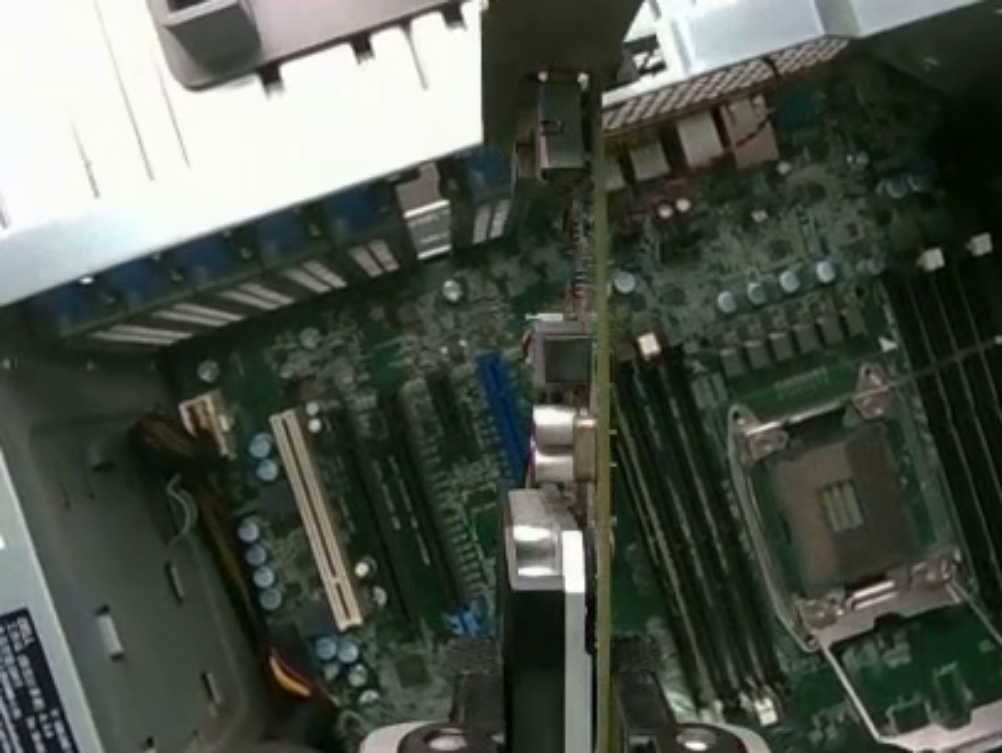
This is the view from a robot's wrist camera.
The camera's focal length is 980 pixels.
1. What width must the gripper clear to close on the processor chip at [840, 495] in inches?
1.9
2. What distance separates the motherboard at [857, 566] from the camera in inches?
15.2
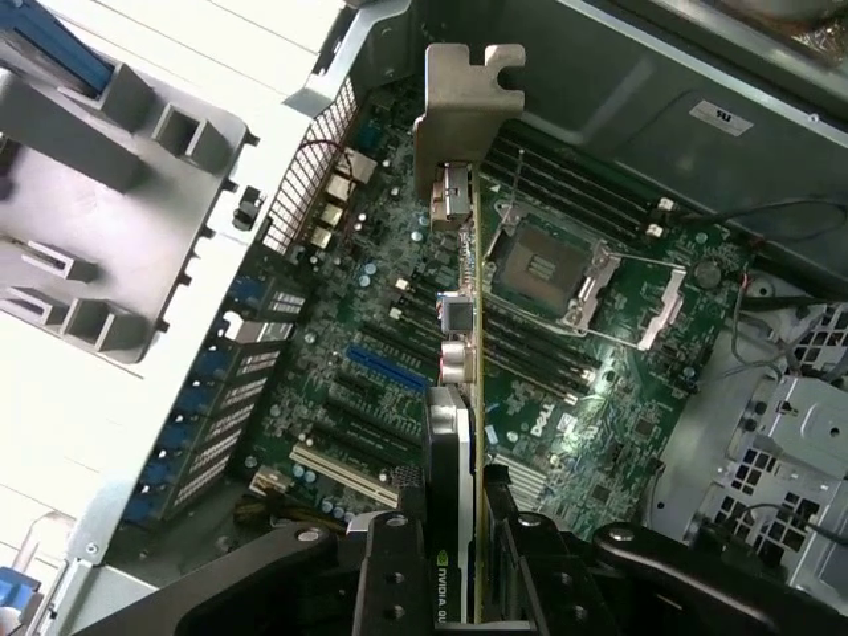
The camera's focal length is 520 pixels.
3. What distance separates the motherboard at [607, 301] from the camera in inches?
15.3
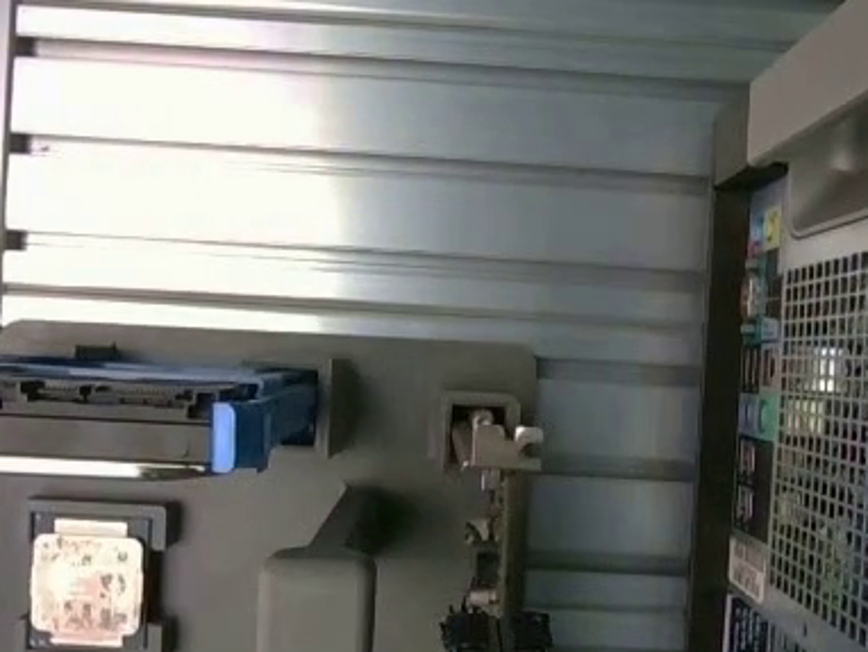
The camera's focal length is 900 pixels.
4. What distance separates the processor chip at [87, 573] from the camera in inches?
13.7
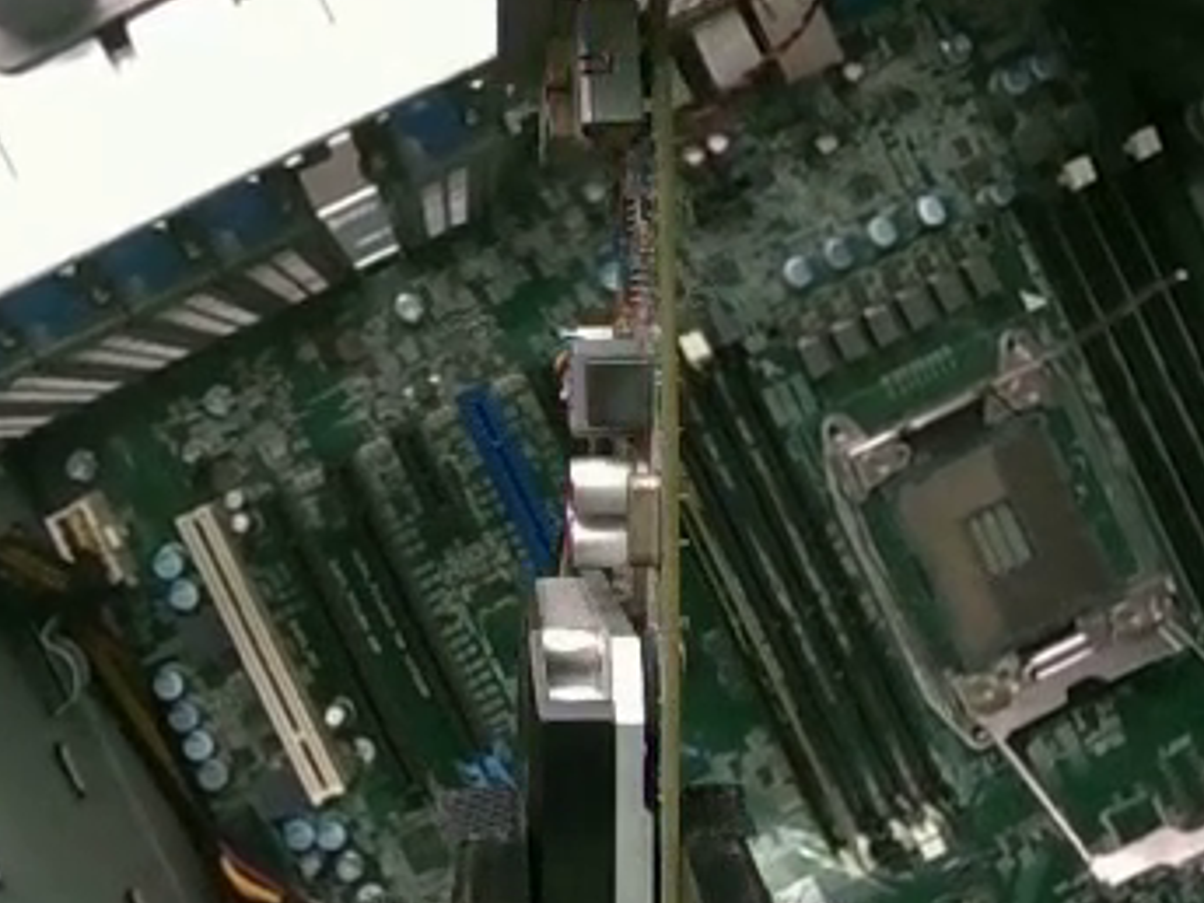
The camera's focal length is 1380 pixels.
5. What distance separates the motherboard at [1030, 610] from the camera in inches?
15.2
